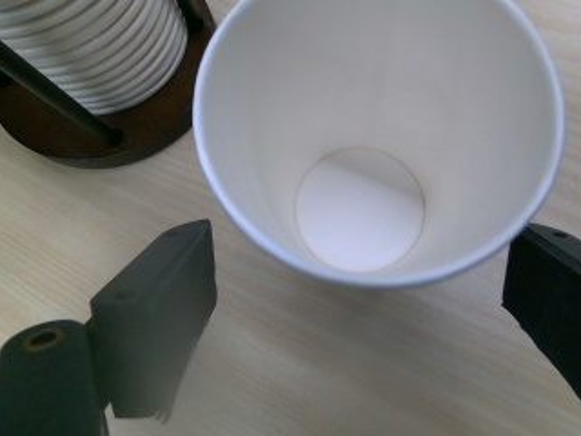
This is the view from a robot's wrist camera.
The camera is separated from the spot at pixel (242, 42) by 9.2 cm.
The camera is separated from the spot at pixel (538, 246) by 8.0 cm.
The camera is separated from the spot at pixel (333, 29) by 10.4 cm.
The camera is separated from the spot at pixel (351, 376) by 14.9 cm.
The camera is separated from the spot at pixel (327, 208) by 16.6 cm.
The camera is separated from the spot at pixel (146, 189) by 17.9 cm.
